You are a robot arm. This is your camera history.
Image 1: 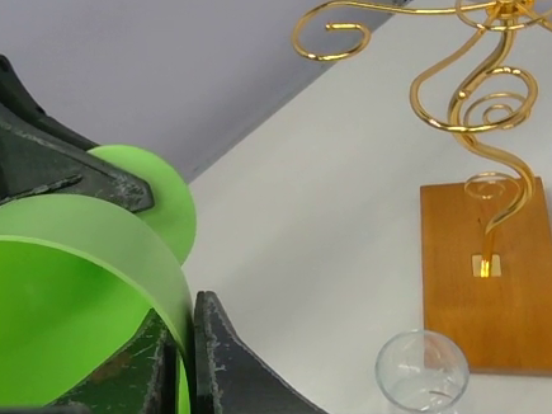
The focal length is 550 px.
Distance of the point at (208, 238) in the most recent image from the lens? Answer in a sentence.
It's roughly 70.8 centimeters from the lens.

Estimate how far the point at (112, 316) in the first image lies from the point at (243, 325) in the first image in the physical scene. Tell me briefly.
Looks like 46.2 centimeters.

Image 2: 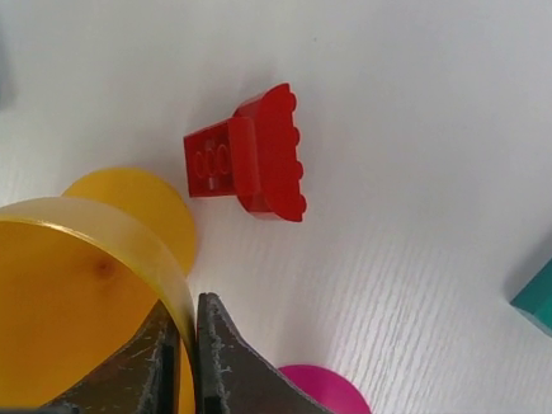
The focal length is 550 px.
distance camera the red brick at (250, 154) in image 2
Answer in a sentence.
The depth is 23.7 centimeters.

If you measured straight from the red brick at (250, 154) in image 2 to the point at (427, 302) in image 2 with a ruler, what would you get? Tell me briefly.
About 12.4 centimeters, straight-line.

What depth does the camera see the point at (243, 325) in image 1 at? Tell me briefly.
61.9 centimeters.

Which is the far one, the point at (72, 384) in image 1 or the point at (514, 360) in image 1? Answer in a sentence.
That would be the point at (514, 360) in image 1.

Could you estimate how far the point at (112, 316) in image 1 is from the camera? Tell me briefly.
Depth: 16.8 centimeters.

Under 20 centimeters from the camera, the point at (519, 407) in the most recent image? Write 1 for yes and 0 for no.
0

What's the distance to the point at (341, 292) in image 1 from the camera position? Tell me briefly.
Somewhere near 61.3 centimeters.

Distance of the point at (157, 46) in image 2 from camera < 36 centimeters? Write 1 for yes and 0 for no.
1

